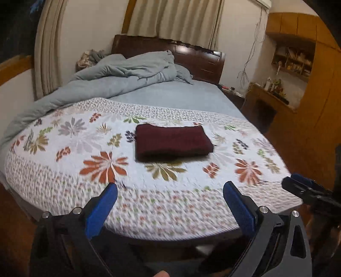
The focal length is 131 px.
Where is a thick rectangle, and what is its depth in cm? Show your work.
Location: (173, 143)
Edge pixels: (134, 143), (210, 139)
Apparent size = sqrt((210 - 134)^2 + (143 - 139)^2) = 76 px
Physical size: about 32.9 cm
Depth = focal length * physical size / apparent size = 131 * 32.9 / 76 = 56.7 cm
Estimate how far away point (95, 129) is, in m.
0.565
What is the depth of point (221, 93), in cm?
158.7
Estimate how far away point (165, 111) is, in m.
0.869
